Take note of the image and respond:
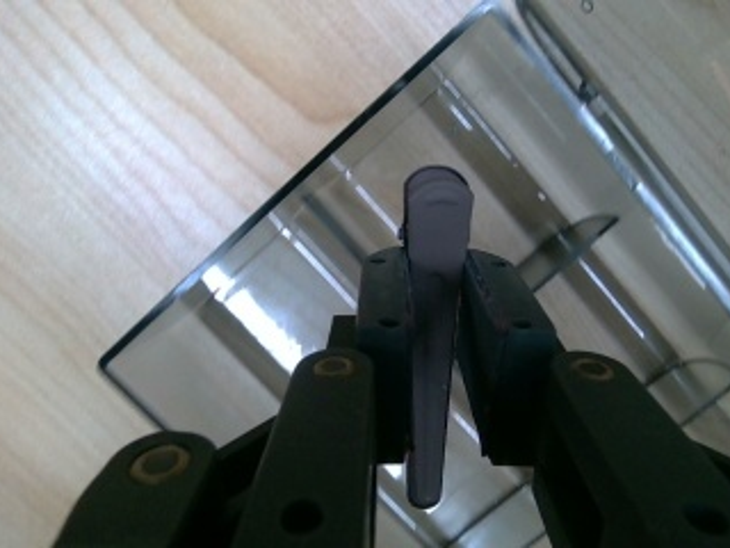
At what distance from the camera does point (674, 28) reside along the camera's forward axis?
5.64 inches

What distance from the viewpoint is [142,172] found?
0.158m

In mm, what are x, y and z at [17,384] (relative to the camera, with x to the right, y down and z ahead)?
(-116, 37, 171)

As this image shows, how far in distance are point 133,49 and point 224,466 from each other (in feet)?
0.450

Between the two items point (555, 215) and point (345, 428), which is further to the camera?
point (555, 215)

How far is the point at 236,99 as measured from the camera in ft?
0.503

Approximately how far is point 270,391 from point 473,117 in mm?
110

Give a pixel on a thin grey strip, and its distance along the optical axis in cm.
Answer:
[430,297], 9.0 cm

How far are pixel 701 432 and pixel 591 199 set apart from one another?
0.294ft

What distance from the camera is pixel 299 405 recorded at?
0.214ft

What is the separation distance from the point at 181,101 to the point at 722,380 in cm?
19.7

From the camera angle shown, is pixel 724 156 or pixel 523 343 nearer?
pixel 523 343

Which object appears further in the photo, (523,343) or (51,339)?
(51,339)

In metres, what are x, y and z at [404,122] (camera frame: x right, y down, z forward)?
(0.012, -0.046, 0.151)

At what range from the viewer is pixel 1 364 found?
0.171 metres

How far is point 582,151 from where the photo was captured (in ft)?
0.491

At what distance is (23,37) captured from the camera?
6.06 inches

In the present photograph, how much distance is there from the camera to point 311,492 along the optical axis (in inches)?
2.04
